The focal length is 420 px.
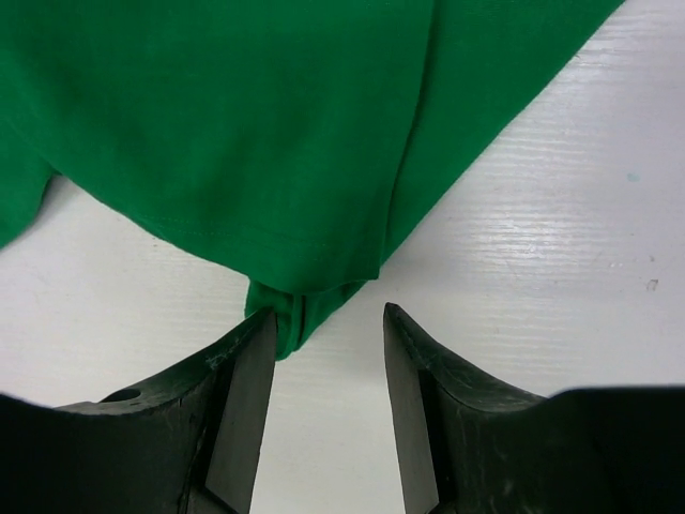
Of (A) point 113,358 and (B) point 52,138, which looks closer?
(B) point 52,138

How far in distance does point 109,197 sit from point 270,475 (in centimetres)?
17.6

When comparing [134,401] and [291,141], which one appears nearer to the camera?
[134,401]

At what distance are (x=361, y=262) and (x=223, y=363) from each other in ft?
0.24

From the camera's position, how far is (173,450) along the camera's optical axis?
0.06 meters

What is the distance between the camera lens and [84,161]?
0.14 m

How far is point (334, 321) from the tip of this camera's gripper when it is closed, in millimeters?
46

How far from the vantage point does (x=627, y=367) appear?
0.18 m

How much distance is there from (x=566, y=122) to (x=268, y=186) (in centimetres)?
10.7

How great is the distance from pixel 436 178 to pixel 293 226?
5.3 cm

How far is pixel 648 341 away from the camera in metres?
0.17

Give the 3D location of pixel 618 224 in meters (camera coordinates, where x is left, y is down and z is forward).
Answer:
(-0.103, -0.013, 0.158)

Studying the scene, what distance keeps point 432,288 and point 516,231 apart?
41 millimetres

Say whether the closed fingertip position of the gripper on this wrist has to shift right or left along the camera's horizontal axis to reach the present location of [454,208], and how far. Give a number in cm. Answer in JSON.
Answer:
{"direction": "right", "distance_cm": 4.8}

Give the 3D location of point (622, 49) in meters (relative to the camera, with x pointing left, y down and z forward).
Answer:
(-0.091, -0.069, 0.136)

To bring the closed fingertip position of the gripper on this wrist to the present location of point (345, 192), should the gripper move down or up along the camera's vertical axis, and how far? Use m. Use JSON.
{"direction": "up", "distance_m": 0.042}

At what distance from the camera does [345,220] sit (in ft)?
0.48

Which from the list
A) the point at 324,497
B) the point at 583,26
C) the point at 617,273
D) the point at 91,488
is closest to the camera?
the point at 91,488

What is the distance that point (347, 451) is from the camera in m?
0.23

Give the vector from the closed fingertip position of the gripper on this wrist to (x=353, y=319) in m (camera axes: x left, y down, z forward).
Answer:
(-0.009, 0.008, 0.043)

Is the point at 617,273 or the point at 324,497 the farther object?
the point at 324,497

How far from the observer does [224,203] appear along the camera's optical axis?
153 mm

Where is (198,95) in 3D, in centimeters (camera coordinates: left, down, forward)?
(4.8, -5.4, 13.9)

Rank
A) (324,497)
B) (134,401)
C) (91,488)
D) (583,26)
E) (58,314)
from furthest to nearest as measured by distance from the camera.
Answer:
(324,497), (58,314), (583,26), (134,401), (91,488)

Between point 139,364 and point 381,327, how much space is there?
0.13m

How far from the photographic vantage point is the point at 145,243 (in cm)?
19.3

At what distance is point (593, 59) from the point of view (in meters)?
0.14
